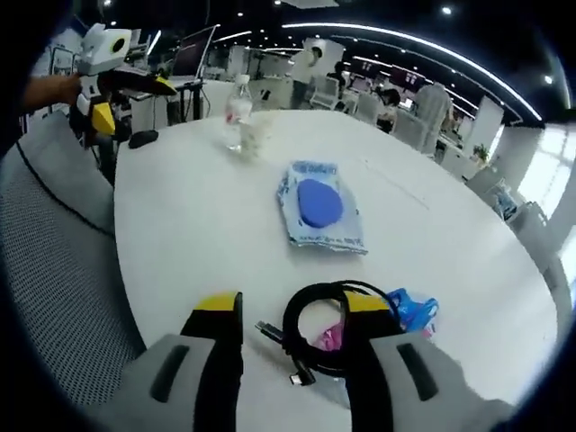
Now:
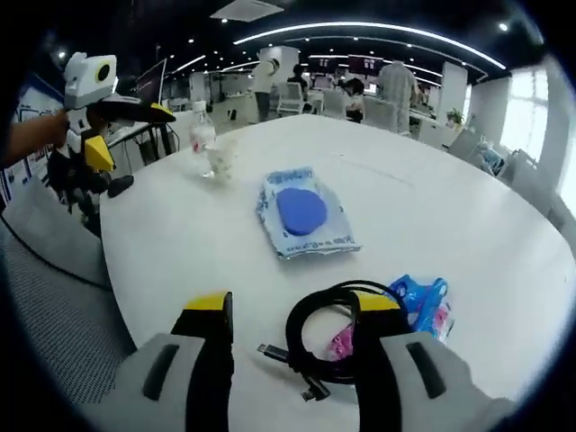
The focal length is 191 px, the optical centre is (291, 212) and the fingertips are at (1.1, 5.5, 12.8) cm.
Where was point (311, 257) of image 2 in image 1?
[321, 250]
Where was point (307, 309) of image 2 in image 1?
[307, 298]
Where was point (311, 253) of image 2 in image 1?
[323, 246]
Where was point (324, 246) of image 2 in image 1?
[335, 242]
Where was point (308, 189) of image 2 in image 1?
[329, 185]
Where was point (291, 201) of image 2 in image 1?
[311, 192]
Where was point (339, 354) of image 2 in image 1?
[328, 346]
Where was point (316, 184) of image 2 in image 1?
[337, 181]
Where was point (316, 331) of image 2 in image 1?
[311, 320]
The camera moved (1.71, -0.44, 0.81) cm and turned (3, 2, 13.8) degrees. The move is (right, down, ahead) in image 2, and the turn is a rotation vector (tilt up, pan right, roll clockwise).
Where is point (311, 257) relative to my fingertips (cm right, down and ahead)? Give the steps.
In image 1: (321, 250)
Lens distortion: small
Corrected for the turn = (321, 250) rotated by (-3, -2, -13.8) degrees = (324, 253)
Disparity in x = 324 - 311 = 13 px
Pixels from centre = 324 - 291 = 33 px
Depth = (focal length * move right - pixels from centre * move ahead) / disparity = (191 * 1.71 - 33 * 0.81) / 13 = (326.61 - 26.73) / 13 = 299.88 / 13 = 23.1 cm
Right of the camera = (x - centre x) * depth / focal length = (311 - 291) * 23.1 / 191 = 2.4 cm
Down from the camera = (y - centre y) * depth / focal length = (257 - 212) * 23.1 / 191 = 5.4 cm
From the fingertips = (right, down, depth) - fingertips = (2.4, 5.4, 23.1) - (1.1, 5.5, 12.8) = (1.3, -0.1, 10.3) cm
Is that point where the fingertips would close? no
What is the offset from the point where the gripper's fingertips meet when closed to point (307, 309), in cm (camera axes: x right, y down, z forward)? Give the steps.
In image 1: (307, 298)
Lens distortion: too large to triangulate
Depth by eye ≈ 16.7 cm
Right of the camera ≈ 1.5 cm
Down from the camera ≈ 9.3 cm
From the fingertips = (right, down, depth) - fingertips = (1.5, 9.3, 16.7) - (1.1, 5.5, 12.8) = (0.4, 3.8, 3.9) cm
Is that point where the fingertips would close? no
